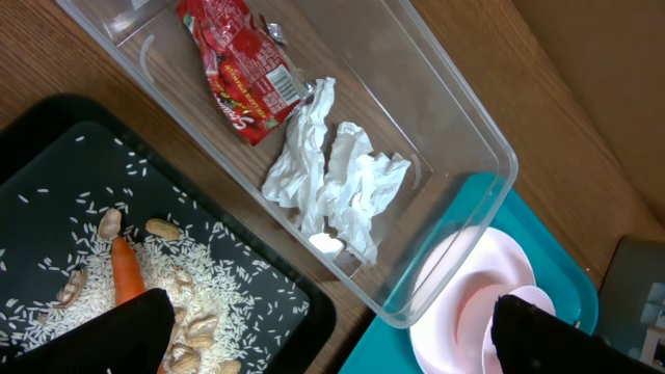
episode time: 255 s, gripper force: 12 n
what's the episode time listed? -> the episode time is 255 s.
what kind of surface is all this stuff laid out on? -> it's all on a brown surface with a wood-grain look.
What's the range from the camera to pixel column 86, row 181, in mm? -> 253
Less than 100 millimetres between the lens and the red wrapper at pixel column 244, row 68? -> nope
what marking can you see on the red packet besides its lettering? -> it has a barcode with dark lines on a white patch.
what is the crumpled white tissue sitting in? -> a clear plastic bin
